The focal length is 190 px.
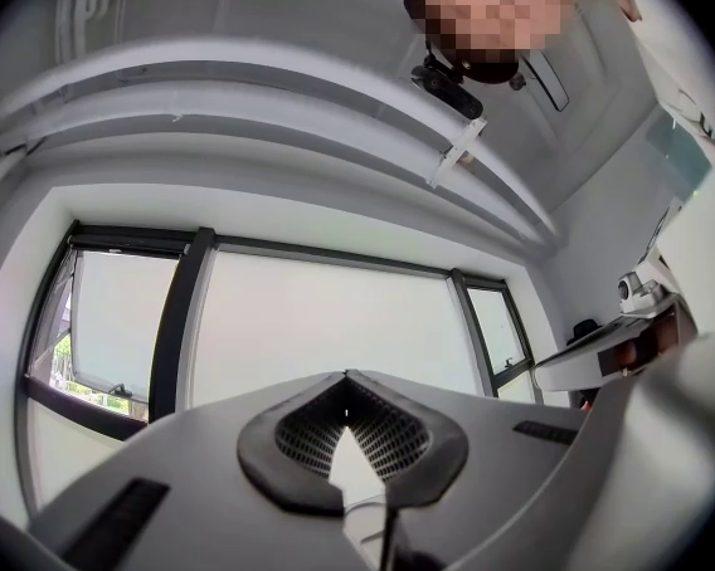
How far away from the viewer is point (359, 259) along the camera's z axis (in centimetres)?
110.4

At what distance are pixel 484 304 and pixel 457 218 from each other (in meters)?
0.78

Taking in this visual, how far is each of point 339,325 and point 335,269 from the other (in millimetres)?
321

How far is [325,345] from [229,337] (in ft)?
1.36

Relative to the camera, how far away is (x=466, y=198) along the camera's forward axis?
1.05 metres

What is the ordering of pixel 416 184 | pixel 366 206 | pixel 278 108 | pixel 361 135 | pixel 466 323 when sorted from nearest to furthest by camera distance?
1. pixel 278 108
2. pixel 361 135
3. pixel 366 206
4. pixel 416 184
5. pixel 466 323

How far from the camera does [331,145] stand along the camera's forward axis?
0.73 metres

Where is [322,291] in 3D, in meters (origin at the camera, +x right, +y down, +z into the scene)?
(-0.177, 0.030, 0.961)

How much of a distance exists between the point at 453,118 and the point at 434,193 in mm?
449

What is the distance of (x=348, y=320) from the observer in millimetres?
944

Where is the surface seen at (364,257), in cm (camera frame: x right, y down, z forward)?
(4.2, -16.9, 112.2)

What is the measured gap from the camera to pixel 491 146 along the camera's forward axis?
75.5cm

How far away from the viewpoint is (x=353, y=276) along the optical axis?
109.2 centimetres

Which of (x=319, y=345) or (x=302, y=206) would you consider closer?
(x=302, y=206)

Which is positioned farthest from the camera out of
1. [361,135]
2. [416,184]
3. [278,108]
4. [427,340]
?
[427,340]

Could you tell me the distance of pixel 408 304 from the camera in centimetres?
116.9

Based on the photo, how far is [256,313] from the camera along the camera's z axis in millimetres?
763

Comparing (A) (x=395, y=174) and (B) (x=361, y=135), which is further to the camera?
(A) (x=395, y=174)

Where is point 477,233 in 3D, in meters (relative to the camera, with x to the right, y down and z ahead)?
(0.974, -0.414, 1.380)

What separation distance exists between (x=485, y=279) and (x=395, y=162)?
4.583ft

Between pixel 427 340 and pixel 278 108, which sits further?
pixel 427 340

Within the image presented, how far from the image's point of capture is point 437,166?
2.761 feet

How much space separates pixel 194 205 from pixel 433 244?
49.14 inches
